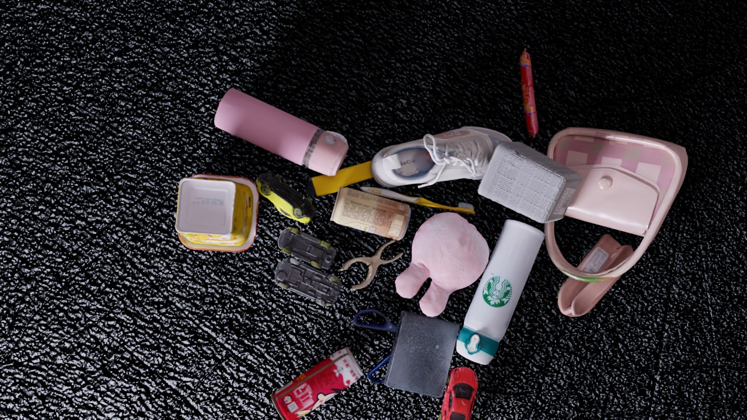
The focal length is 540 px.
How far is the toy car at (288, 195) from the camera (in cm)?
82.7
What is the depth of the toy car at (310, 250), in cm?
82.8
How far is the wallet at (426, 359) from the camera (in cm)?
83.4
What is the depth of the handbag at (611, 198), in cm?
82.2
